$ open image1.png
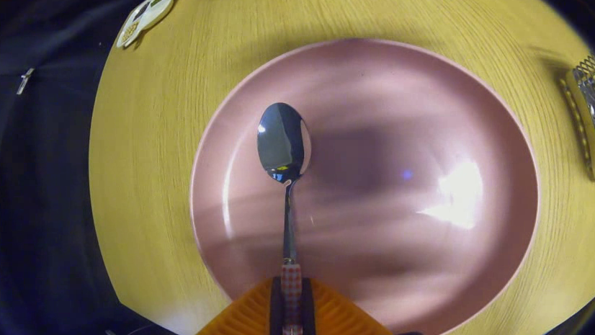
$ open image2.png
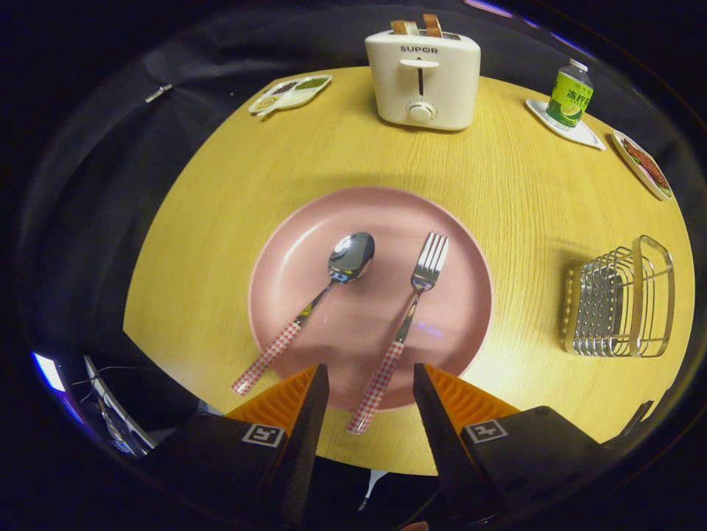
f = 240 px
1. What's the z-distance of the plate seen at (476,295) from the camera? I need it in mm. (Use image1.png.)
roughly 82 millimetres
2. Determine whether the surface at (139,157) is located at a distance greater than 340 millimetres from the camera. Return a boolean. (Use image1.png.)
false
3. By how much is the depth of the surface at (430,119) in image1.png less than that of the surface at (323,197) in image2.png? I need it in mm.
102 millimetres
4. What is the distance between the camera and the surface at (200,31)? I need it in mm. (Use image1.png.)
roughly 211 millimetres
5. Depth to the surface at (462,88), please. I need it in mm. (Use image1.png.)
roughly 104 millimetres
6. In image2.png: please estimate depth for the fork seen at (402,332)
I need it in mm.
roughly 178 millimetres
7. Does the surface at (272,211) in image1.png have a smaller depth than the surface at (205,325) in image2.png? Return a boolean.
true
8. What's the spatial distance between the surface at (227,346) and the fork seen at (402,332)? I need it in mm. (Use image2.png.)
roughly 186 millimetres
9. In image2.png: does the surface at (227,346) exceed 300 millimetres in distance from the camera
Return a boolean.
false
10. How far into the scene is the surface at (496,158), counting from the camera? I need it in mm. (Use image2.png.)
roughly 229 millimetres
